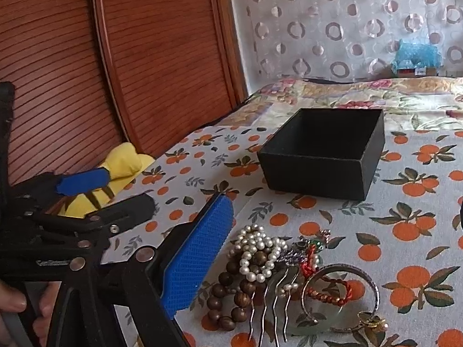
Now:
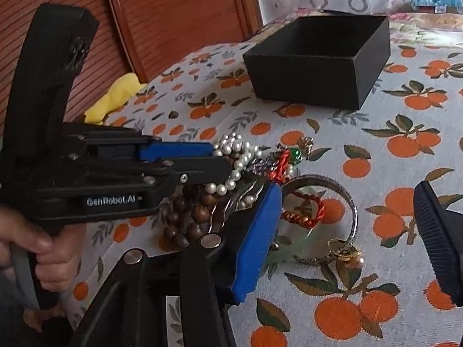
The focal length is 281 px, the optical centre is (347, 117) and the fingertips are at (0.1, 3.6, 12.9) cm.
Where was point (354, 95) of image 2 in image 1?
[360, 190]
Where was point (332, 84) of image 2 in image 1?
[341, 180]
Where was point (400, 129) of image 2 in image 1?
[401, 216]
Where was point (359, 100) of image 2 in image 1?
[364, 192]
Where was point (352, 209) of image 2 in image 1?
[373, 288]
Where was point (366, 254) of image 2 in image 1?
[388, 320]
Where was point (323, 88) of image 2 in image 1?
[332, 183]
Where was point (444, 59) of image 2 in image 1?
[433, 143]
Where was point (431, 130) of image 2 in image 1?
[428, 215]
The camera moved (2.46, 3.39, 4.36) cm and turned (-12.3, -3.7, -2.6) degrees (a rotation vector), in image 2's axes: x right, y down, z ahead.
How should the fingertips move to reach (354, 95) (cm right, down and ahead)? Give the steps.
Same point in image 1: (360, 190)
Lens distortion: small
With the camera's turn undone = (360, 190) rotated by (12.3, 3.7, 2.6) degrees = (376, 129)
Parallax in y = 129 - 95 = 34 px
Pixels from centre = 129 - 117 = 12 px
Depth = (focal length * move down - pixels from centre * move ahead) / parallax = (281 * 3.39 - 12 * 4.36) / 34 = (952.59 - 52.32) / 34 = 900.27 / 34 = 26.5 cm
Right of the camera = (x - centre x) * depth / focal length = (354 - 347) * 26.5 / 281 = 0.7 cm
Down from the camera = (y - centre y) * depth / focal length = (95 - 117) * 26.5 / 281 = -2.1 cm
From the fingertips = (right, down, depth) - fingertips = (0.7, -2.1, 26.5) - (0.1, 3.6, 12.9) = (0.6, -5.7, 13.6) cm
Would the fingertips close on that exact spot? no
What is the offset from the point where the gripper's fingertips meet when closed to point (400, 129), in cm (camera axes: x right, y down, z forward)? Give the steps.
Same point in image 1: (401, 216)
Lens distortion: too large to triangulate
Estimated depth: about 23.8 cm
Right of the camera = (x - centre x) * depth / focal length = (400 - 347) * 23.8 / 281 = 4.5 cm
Down from the camera = (y - centre y) * depth / focal length = (129 - 117) * 23.8 / 281 = 1.0 cm
From the fingertips = (right, down, depth) - fingertips = (4.5, 1.0, 23.8) - (0.1, 3.6, 12.9) = (4.4, -2.6, 10.9) cm
Would the fingertips close on that exact spot? no
